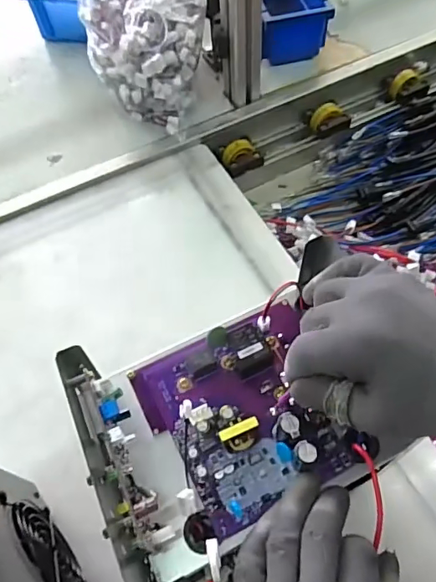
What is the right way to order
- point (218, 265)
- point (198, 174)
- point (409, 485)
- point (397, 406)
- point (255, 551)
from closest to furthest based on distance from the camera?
point (397, 406), point (255, 551), point (409, 485), point (218, 265), point (198, 174)

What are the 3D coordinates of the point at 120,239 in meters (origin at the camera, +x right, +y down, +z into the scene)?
(-0.118, -0.063, 0.605)

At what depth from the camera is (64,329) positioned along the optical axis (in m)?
0.53

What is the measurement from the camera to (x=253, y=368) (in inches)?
13.75

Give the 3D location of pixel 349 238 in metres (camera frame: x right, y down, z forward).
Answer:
(0.174, -0.069, 0.644)

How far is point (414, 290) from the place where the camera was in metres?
0.27

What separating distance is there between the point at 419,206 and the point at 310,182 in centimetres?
15.9

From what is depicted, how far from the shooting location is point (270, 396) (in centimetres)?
34.2

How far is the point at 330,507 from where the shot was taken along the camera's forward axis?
0.28 meters

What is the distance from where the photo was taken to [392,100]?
0.75 metres

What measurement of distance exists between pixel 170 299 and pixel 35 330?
0.15 meters

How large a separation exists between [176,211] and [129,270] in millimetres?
100

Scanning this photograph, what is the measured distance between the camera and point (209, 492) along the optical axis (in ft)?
1.02

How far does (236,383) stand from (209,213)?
314 mm

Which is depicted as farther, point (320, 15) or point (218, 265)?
point (320, 15)

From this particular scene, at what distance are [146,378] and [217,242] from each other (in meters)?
0.27

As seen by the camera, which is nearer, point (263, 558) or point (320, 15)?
point (263, 558)

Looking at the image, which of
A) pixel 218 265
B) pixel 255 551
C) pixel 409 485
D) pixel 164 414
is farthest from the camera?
pixel 218 265

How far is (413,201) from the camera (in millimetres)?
671

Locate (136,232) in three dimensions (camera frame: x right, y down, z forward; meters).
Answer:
(-0.099, -0.071, 0.610)

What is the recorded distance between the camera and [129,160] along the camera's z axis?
0.66 metres

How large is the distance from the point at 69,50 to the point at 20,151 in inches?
9.16
